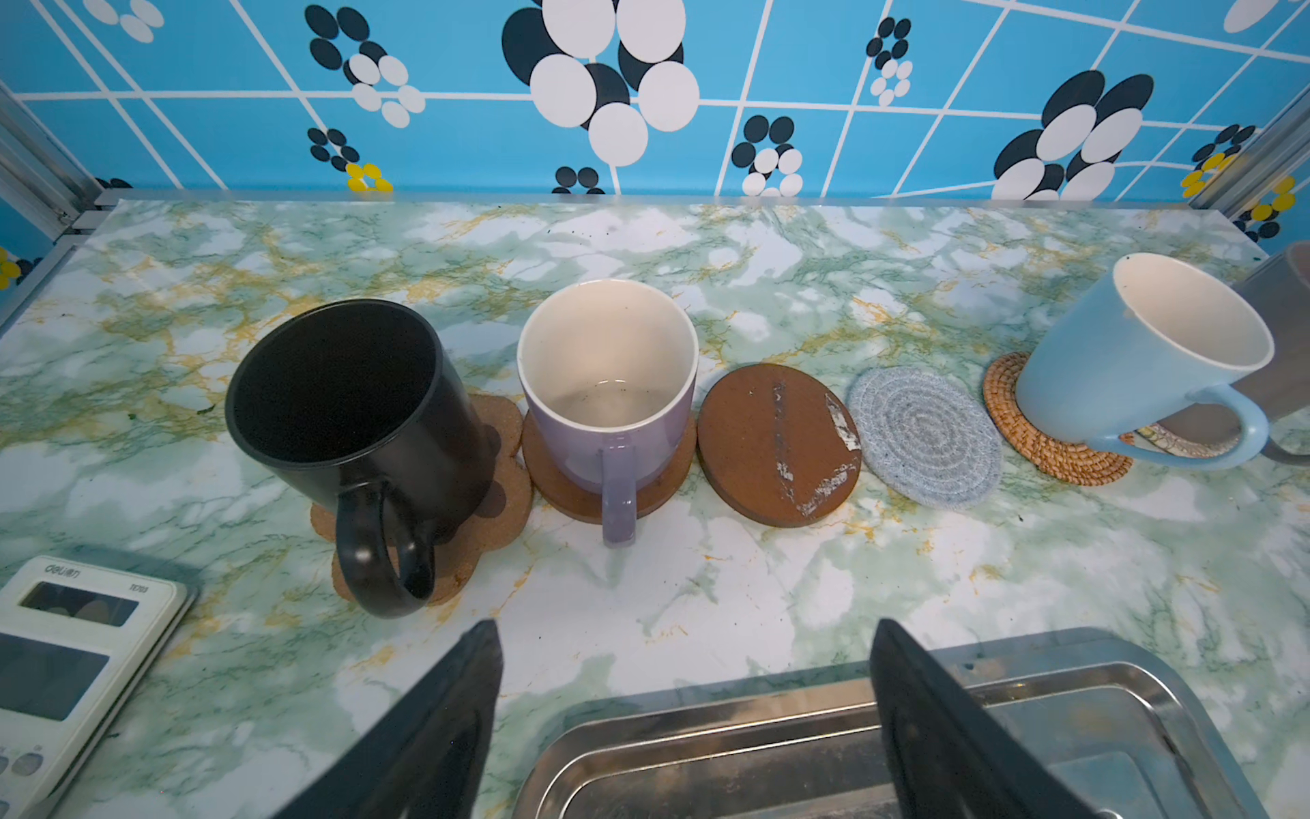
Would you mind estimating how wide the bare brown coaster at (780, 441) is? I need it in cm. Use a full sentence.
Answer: To fit around the bare brown coaster at (780, 441), the fingers should spread 10.8 cm.
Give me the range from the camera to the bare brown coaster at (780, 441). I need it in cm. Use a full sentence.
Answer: In camera coordinates, the bare brown coaster at (780, 441) has a depth of 30.0 cm.
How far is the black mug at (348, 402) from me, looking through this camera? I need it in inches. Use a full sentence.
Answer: The estimated depth of the black mug at (348, 402) from the camera is 9.4 in.
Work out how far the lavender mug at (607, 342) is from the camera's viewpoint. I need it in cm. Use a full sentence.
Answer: The camera is separated from the lavender mug at (607, 342) by 27.4 cm.
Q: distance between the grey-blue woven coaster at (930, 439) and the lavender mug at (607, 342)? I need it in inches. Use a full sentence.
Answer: Measured in 3D, the distance from the grey-blue woven coaster at (930, 439) to the lavender mug at (607, 342) is 9.0 in.
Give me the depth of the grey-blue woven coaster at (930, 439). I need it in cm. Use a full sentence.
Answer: The range from the camera to the grey-blue woven coaster at (930, 439) is 31.8 cm.
